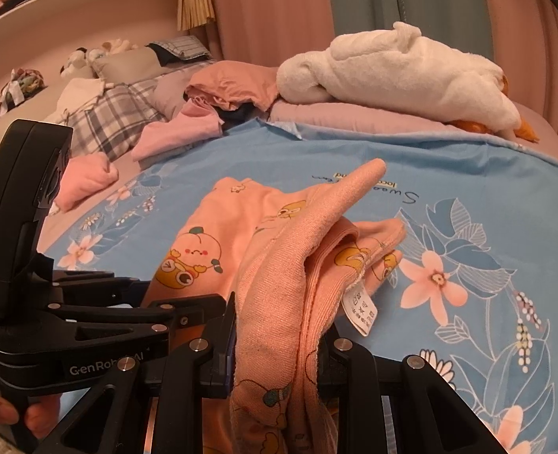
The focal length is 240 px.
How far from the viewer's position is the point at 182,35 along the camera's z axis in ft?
3.77

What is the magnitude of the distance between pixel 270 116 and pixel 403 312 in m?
0.55

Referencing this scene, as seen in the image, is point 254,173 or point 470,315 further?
point 254,173

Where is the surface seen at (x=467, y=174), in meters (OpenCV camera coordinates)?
(0.333, -0.096, 0.329)

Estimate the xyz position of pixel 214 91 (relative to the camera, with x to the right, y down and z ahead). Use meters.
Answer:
(-0.171, -0.370, 0.574)

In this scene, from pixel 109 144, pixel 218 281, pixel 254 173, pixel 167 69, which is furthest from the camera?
pixel 167 69

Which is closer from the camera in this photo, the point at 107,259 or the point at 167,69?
the point at 107,259

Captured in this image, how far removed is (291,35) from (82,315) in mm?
1446

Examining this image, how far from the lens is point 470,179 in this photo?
0.32 meters

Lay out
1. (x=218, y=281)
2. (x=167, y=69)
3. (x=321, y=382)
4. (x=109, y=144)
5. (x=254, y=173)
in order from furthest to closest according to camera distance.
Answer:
(x=167, y=69) → (x=109, y=144) → (x=254, y=173) → (x=218, y=281) → (x=321, y=382)

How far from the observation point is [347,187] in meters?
0.10

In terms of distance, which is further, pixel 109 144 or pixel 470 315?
pixel 109 144

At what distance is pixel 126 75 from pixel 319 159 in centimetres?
111.2

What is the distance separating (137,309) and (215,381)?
59 mm

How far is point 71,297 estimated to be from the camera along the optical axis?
10.3 cm

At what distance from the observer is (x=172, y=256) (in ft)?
0.49

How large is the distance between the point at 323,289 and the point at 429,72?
482 mm

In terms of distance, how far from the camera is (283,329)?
78 mm

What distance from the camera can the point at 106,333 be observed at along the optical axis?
0.07 metres

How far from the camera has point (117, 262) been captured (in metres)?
0.29

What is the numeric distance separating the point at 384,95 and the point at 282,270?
0.49m

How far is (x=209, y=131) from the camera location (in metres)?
0.56

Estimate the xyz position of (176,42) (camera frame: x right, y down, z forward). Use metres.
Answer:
(-0.584, -1.099, 1.042)
